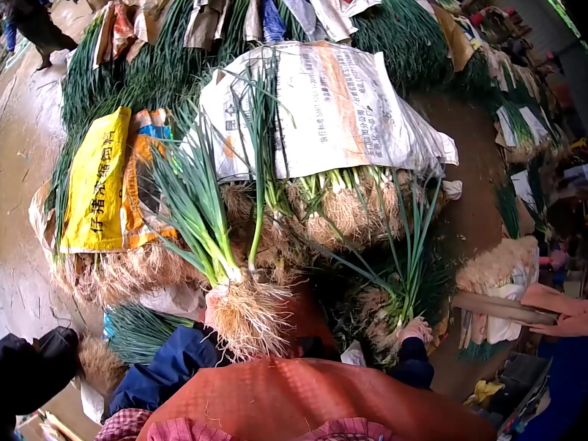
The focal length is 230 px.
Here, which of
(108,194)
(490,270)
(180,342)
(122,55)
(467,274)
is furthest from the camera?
(467,274)

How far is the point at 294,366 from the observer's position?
9.38 inches

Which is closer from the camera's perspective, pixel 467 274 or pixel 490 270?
pixel 490 270

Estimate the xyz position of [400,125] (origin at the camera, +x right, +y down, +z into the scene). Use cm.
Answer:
(32.2, -28.1, 60.6)

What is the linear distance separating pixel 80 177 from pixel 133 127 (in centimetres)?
27.4

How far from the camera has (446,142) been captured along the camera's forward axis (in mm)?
786

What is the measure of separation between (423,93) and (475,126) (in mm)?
762

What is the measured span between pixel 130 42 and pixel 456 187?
224.9 cm

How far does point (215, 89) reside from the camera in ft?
2.065

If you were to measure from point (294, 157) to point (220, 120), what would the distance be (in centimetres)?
26.0

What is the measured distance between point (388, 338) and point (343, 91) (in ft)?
2.423

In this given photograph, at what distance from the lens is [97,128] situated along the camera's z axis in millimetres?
574

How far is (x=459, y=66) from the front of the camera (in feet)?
4.394

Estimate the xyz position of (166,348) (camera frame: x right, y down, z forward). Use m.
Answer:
(-0.217, 0.224, 0.312)

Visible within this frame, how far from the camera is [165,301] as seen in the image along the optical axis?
102.2cm

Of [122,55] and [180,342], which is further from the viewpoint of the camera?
[122,55]

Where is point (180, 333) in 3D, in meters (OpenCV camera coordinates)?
(-0.187, 0.191, 0.322)

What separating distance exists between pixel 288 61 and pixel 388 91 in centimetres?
34.0

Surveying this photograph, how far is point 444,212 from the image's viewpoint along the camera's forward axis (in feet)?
4.881

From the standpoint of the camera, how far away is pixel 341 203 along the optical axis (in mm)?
544

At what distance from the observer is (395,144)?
23.15 inches

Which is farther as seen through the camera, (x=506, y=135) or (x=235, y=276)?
(x=506, y=135)

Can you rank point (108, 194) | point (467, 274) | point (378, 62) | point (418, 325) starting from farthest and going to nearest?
point (467, 274) → point (378, 62) → point (108, 194) → point (418, 325)
